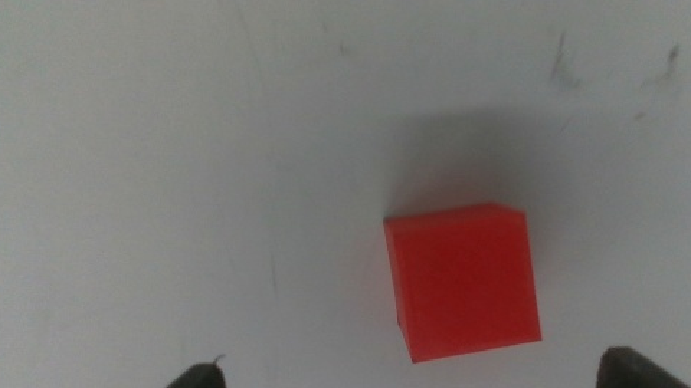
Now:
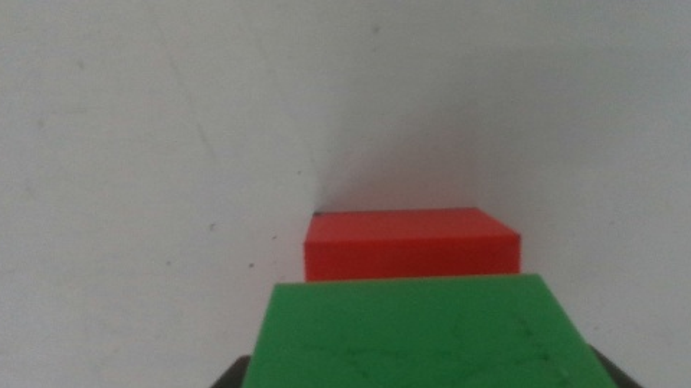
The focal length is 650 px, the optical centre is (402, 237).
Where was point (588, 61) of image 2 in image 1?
out of view
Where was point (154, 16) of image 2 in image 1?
out of view
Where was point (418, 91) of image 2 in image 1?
out of view
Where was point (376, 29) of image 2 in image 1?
out of view
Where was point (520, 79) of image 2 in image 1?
out of view
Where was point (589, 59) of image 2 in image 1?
out of view
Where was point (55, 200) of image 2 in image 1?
out of view
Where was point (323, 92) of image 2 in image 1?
out of view
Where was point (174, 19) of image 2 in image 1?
out of view
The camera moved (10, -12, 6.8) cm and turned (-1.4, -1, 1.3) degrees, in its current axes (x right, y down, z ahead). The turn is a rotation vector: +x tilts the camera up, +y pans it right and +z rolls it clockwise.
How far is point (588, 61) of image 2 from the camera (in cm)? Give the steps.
Same point in image 1: out of view, so can't triangulate
Depth by eye: about 19.1 cm
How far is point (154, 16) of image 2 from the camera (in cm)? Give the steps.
Same point in image 1: out of view, so can't triangulate
Depth by eye: about 18.2 cm
